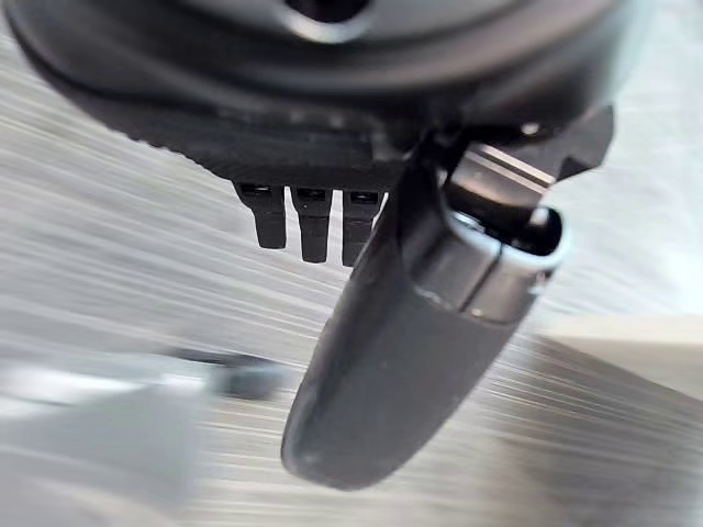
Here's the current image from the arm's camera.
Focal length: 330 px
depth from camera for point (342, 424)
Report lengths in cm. Estimated at 8.1 cm.
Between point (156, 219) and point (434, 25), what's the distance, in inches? 24.2 in or so.
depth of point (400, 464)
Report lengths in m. Somewhere near 0.093 m.
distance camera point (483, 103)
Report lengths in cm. Estimated at 4.9 cm.
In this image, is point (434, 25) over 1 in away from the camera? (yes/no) Yes.
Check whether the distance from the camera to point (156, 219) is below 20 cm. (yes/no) No.
